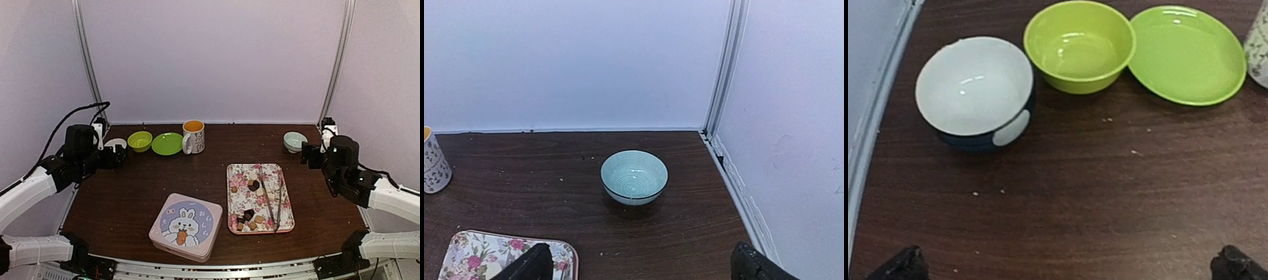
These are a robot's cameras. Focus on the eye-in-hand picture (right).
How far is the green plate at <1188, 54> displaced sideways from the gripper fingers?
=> right 140mm
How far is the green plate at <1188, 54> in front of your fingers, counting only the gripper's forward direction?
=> approximately 312mm
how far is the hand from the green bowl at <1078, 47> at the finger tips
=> approximately 314mm
